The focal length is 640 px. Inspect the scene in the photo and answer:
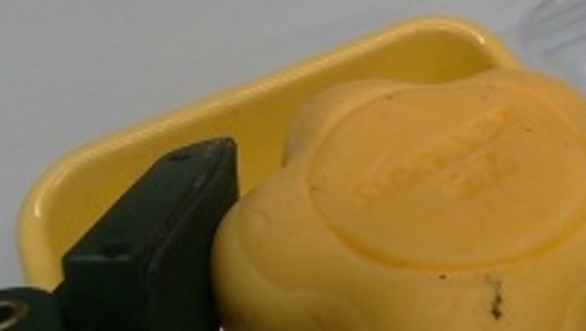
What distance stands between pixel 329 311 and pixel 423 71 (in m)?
0.122

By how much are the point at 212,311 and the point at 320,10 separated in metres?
0.165

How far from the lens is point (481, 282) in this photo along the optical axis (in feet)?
0.210

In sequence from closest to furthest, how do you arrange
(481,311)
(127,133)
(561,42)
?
(481,311) → (127,133) → (561,42)

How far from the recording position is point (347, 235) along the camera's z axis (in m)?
0.071

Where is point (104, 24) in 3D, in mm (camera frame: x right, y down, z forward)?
(-65, -50, 234)

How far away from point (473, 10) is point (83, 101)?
0.137m

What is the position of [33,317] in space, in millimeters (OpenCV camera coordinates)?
(-25, 15, 68)

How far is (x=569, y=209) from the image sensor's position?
0.224 feet

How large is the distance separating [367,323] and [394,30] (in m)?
0.120

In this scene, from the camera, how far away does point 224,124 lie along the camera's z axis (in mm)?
166

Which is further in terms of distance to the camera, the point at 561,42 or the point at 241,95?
the point at 561,42

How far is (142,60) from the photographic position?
22.4 centimetres

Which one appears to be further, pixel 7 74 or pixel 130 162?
pixel 7 74

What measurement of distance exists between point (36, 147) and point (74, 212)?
0.190ft

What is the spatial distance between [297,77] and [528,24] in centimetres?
10.0

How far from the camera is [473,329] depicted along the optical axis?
62 mm

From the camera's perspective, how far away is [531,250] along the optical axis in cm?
6.6

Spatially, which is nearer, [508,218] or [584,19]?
[508,218]

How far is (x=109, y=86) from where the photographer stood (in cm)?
21.9

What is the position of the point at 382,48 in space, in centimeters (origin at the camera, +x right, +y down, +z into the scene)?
(2.5, -3.2, 17.1)

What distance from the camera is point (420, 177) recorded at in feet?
0.245

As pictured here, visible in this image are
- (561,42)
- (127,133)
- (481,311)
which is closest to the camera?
(481,311)
